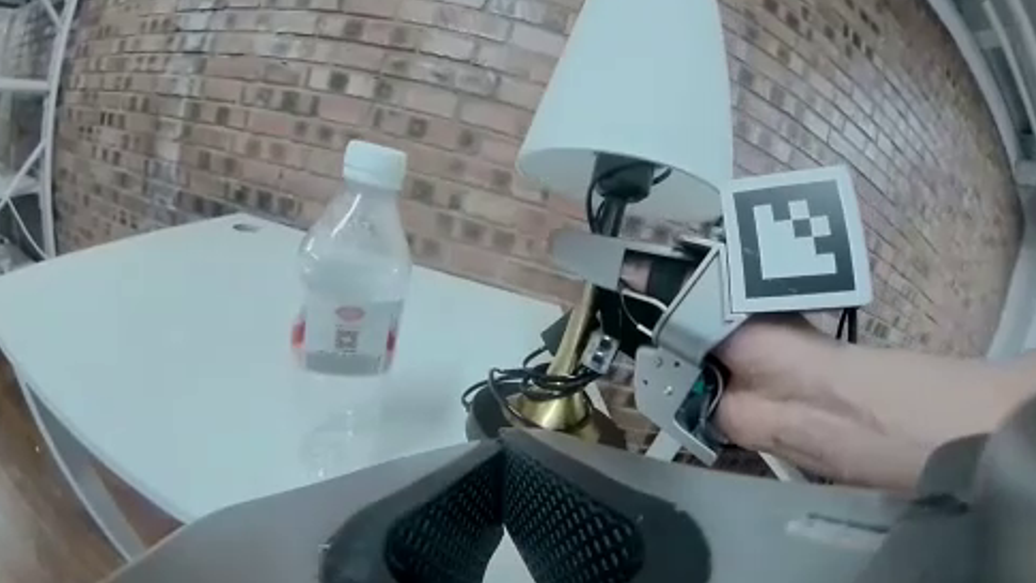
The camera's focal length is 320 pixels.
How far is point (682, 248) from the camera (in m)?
0.156
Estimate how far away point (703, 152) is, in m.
0.160
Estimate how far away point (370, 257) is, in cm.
15.0
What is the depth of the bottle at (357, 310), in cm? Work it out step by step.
Real size ≈ 4.9 cm
Edge pixels: (301, 306), (399, 314)
Size in the image = √((399 − 301)² + (314 − 306)²) = 98 px
Depth = focal length × real size / size in the image = 320 × 4.9 / 98 = 16.0 cm
